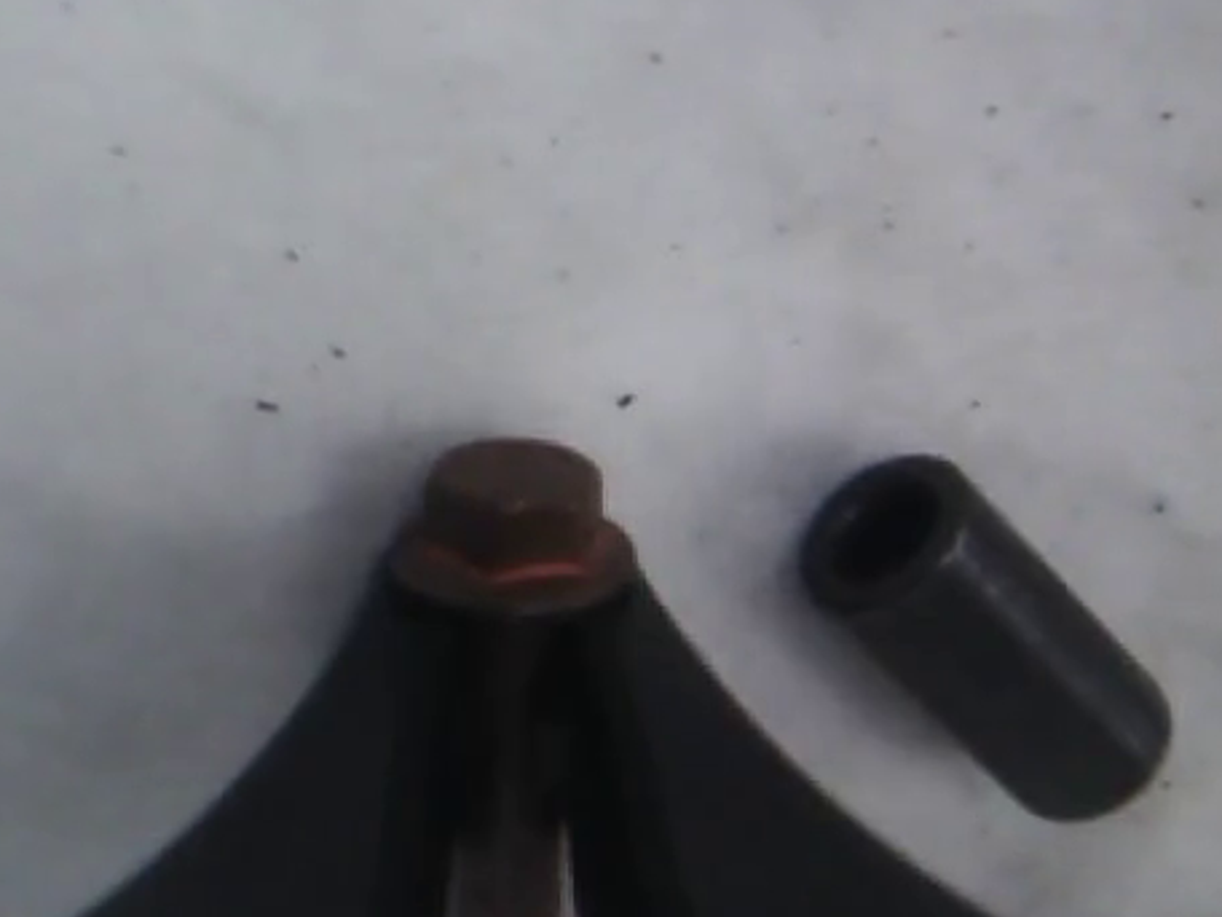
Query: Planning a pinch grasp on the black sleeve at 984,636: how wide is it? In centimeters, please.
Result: About 1.7 centimeters across.
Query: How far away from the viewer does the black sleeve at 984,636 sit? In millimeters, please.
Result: Around 110 millimeters.
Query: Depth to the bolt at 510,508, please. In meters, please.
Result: The camera is 0.096 meters from the bolt at 510,508.
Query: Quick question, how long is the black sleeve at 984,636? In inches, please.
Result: Looks like 1.4 inches.
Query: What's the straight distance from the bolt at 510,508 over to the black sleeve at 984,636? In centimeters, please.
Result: Roughly 4.3 centimeters.
